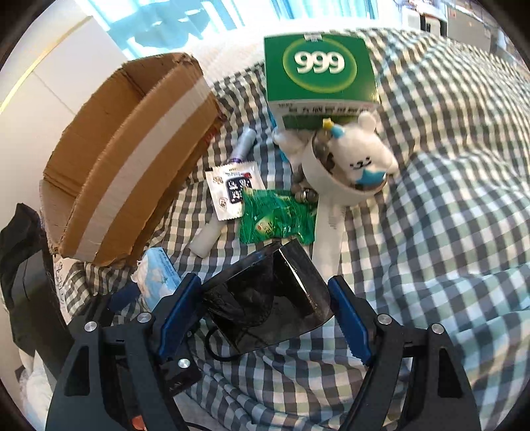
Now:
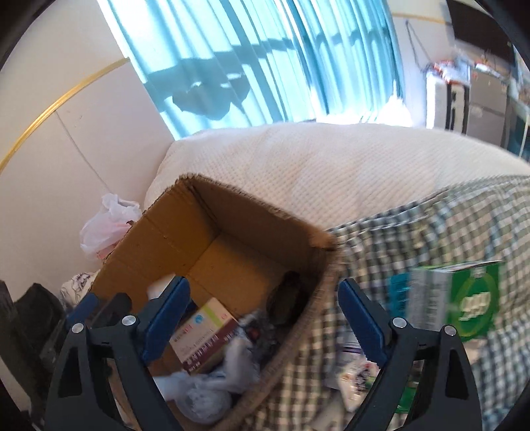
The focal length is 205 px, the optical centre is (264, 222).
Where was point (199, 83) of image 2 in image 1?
[159, 22]
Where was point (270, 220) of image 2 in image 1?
[160, 67]
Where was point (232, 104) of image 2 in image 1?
[190, 35]
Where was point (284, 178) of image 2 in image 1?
[202, 62]
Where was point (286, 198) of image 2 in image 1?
hidden
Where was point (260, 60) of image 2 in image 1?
out of view
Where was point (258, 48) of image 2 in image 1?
out of view
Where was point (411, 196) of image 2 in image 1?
hidden
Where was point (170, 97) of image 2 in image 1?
[132, 37]
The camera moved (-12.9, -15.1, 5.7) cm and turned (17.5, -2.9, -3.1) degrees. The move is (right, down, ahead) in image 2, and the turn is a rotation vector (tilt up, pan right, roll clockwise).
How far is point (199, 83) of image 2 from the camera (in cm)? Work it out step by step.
In image 1: (159, 22)
Lens distortion: too large to triangulate
Depth by eye ~ 73.9 cm
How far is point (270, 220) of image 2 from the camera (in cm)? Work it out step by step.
In image 1: (160, 67)
Lens distortion: too large to triangulate
Depth by eye ~ 20.0 cm
